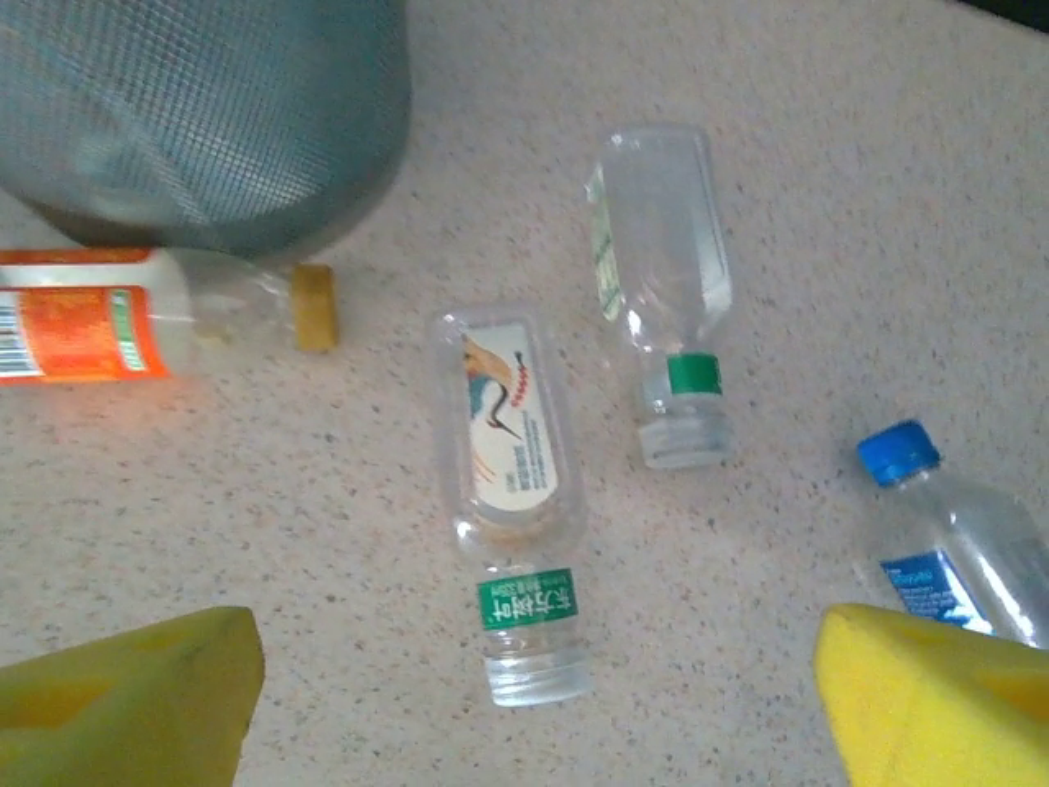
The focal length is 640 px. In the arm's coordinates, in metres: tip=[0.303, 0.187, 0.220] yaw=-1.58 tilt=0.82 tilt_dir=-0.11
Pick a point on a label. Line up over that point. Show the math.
Label: pixel (530, 599)
Going straight down, the gripper lands at: (491, 638)
Offset right in the image ≈ 0.014 m
Offset up in the image ≈ 0.014 m
Image right, in the arm's axes = (cos(yaw), sin(yaw)) = (cos(-1.58), sin(-1.58)) = (-0.009, -1.000)
Image up, in the arm's axes = (-sin(yaw), cos(yaw)) = (1.000, -0.009)
Move = offset right × image right + offset up × image up = 0.014 × (-0.009, -1.000) + 0.014 × (1.000, -0.009) = (0.014, -0.014) m
Target = tip + move = (0.303, 0.187) + (0.014, -0.014) = (0.317, 0.173) m
Length of the move = √(0.014² + (-0.014)²) = 0.01980 m
Lined up before the move (within 0.02 m)? 0.01980 < 0.02, so yes
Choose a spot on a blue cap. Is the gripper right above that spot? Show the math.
Blue cap: pixel (897, 451)
Going straight down, the gripper lands at: (491, 638)
Offset right in the image ≈ 0.185 m
Offset up in the image ≈ 0.079 m
Image right, in the arm's axes = (cos(yaw), sin(yaw)) = (cos(-1.58), sin(-1.58)) = (-0.009, -1.000)
Image up, in the arm's axes = (-sin(yaw), cos(yaw)) = (1.000, -0.009)
Move = offset right × image right + offset up × image up = 0.185 × (-0.009, -1.000) + 0.079 × (1.000, -0.009) = (0.077, -0.186) m
Target = tip + move = (0.303, 0.187) + (0.077, -0.186) = (0.380, 0.001) m
Length of the move = √(0.077² + (-0.186)²) = 0.201 m
Lined up (within 0.02 m)? 0.201 ≥ 0.02, so no
